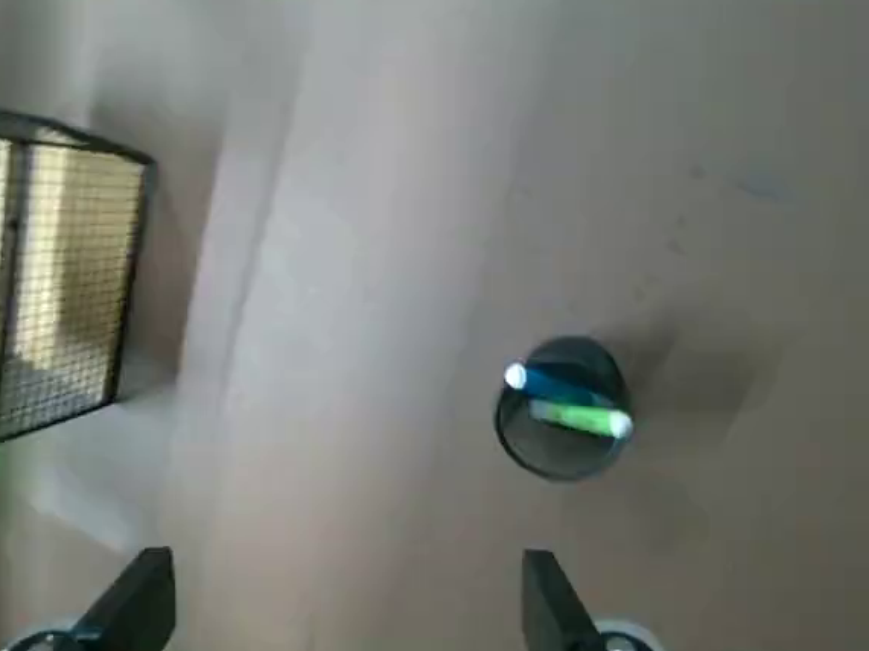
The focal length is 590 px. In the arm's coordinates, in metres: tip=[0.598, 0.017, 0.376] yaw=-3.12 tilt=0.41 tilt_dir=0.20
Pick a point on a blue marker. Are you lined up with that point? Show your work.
Blue marker: at (557, 385)
Spot straight below the gripper: (549, 335)
Gap right in the picture: about 0.019 m
Gap up in the picture: about -0.018 m
Picture right, in the arm's axes = (cos(yaw), sin(yaw)) = (cos(-3.12), sin(-3.12)) = (-1.000, -0.022)
Picture up, in the arm's axes = (-sin(yaw), cos(yaw)) = (0.022, -1.000)
Move = gap right * picture right + gap up * picture up = 0.019 * (-1.000, -0.022) + (-0.018) * (0.022, -1.000) = (-0.019, 0.018) m
New position = tip + move = (0.598, 0.017) + (-0.019, 0.018) = (0.579, 0.035) m
Distance to move = sqrt((-0.019)^2 + 0.018^2) = 0.026 m
Lined up (within 0.02 m)? 0.026 >= 0.02, so no
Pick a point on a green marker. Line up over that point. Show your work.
Green marker: at (580, 419)
Spot straight below the gripper: (549, 335)
Gap right in the picture: about 0.034 m
Gap up in the picture: about -0.043 m
Picture right, in the arm's axes = (cos(yaw), sin(yaw)) = (cos(-3.12), sin(-3.12)) = (-1.000, -0.022)
Picture up, in the arm's axes = (-sin(yaw), cos(yaw)) = (0.022, -1.000)
Move = gap right * picture right + gap up * picture up = 0.034 * (-1.000, -0.022) + (-0.043) * (0.022, -1.000) = (-0.035, 0.042) m
New position = tip + move = (0.598, 0.017) + (-0.035, 0.042) = (0.563, 0.059) m
Distance to move = sqrt((-0.035)^2 + 0.042^2) = 0.055 m
Lined up before moving (within 0.02 m)? 0.055 >= 0.02, so no
